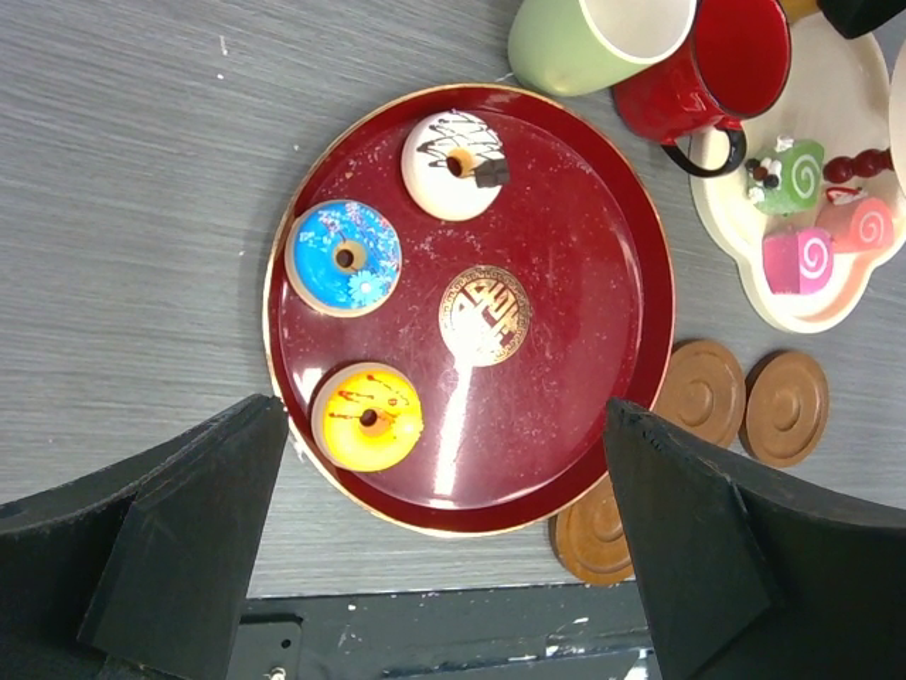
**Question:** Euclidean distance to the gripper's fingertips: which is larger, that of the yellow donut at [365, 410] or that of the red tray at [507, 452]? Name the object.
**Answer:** red tray

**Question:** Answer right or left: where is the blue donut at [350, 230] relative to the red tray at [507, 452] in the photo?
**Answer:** left

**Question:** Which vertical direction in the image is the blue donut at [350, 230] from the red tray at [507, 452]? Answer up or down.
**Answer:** up

